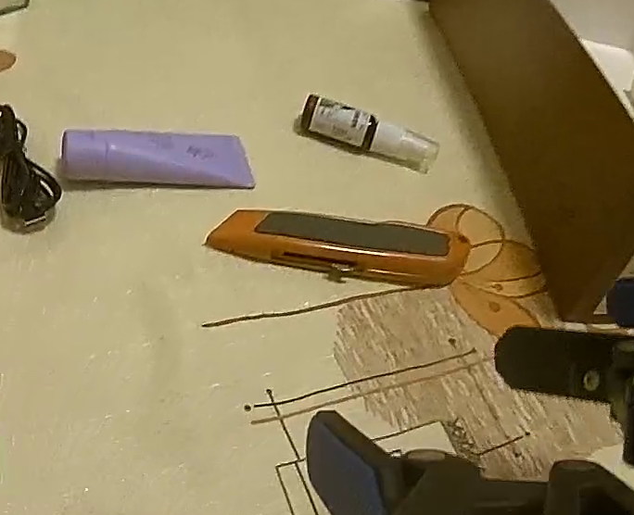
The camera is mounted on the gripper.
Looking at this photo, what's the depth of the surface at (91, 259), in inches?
around 13.5 in
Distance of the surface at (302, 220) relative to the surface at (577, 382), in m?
around 0.215 m
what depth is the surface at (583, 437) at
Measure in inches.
around 13.3 in
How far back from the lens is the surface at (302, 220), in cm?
around 37.2 cm
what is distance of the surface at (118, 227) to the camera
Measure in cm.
around 36.0 cm
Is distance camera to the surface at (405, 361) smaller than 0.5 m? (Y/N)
Y
